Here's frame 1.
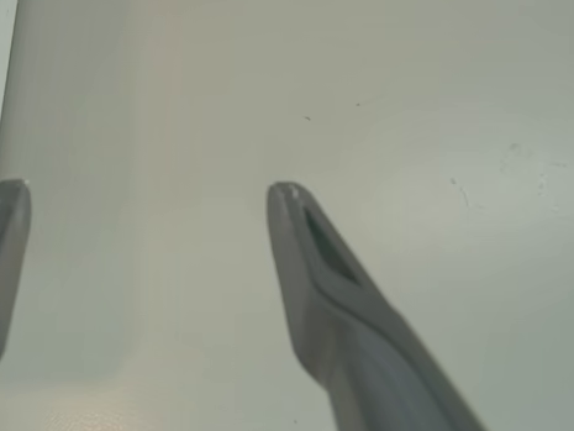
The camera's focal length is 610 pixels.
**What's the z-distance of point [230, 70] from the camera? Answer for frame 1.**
44.0 cm.

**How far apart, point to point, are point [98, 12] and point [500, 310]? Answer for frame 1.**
34.1 cm.

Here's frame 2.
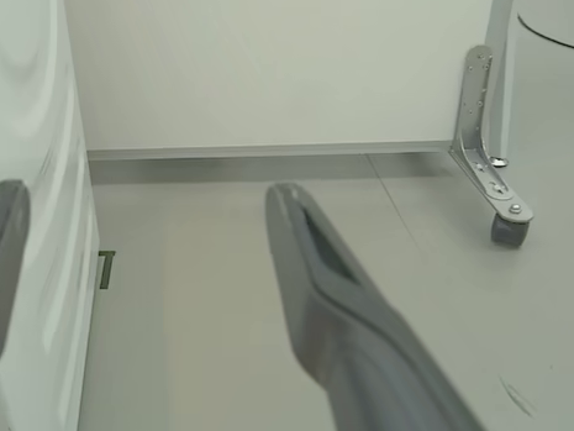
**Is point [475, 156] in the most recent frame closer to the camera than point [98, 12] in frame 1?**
No.

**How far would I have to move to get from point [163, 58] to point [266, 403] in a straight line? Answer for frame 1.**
24.7 cm.

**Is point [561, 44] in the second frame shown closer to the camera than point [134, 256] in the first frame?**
No.

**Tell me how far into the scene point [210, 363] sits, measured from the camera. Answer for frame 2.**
69.1 cm.

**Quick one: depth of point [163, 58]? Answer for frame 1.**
43.7 cm.

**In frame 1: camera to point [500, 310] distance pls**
38.5 cm.

